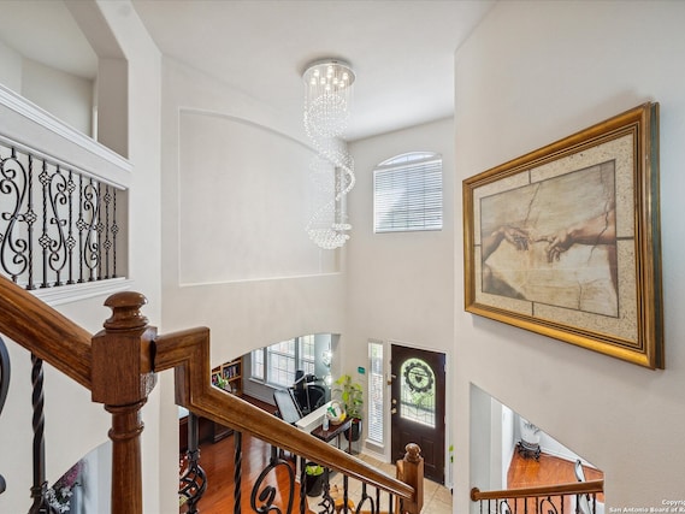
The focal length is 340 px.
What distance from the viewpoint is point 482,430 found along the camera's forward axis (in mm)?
2975

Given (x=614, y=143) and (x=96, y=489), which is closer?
(x=614, y=143)

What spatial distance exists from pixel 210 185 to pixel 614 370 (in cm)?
365

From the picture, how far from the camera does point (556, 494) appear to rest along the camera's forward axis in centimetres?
239

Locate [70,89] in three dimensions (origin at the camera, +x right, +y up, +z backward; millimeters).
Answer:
(-2812, 1726, -3363)

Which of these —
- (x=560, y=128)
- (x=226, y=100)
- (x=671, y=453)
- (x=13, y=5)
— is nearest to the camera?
(x=671, y=453)

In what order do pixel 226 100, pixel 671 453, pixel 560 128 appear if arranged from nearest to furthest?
pixel 671 453, pixel 560 128, pixel 226 100

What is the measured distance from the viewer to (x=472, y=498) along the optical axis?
2812 mm

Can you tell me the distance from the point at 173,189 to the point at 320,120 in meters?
2.02

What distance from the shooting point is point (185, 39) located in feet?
9.65

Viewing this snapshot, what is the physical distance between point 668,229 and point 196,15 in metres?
3.35

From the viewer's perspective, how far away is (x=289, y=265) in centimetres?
482

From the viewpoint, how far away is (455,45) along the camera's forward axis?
10.4 feet

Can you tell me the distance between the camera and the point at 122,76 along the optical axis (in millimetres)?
2429

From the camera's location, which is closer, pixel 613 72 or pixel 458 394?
pixel 613 72

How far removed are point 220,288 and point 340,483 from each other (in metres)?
3.70

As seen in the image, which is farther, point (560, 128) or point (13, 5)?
point (13, 5)

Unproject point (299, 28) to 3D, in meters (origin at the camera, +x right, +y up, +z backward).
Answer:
(-0.38, 1.96, -2.89)

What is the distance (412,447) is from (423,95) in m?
3.94

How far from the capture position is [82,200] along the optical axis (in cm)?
192

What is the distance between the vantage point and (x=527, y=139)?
222cm

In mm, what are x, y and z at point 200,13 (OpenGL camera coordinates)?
(-1147, 1955, -2670)

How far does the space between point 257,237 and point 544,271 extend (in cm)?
320
